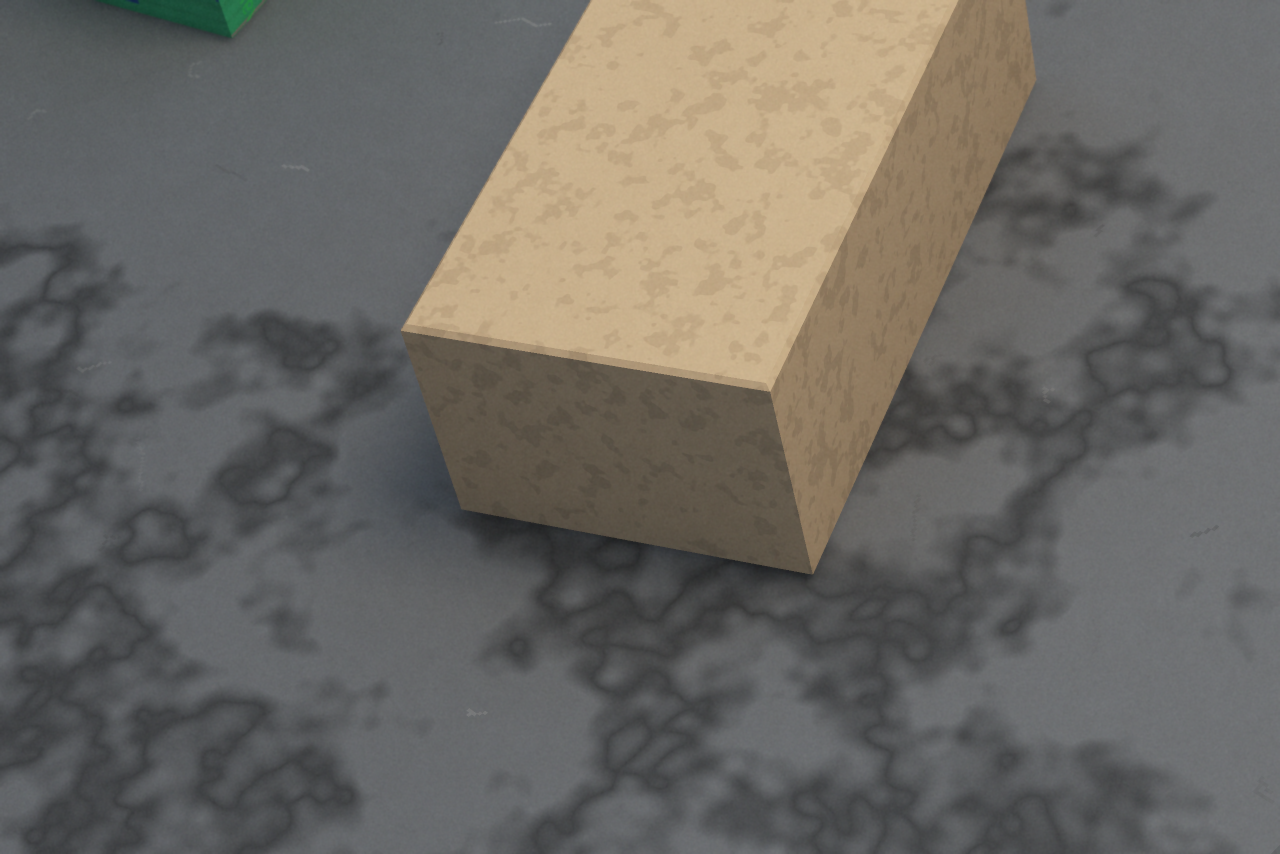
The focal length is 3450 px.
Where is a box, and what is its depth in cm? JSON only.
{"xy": [713, 263], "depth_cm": 50.2}
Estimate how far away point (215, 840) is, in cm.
50.0
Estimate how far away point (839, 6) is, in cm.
53.5
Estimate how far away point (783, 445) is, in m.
0.492
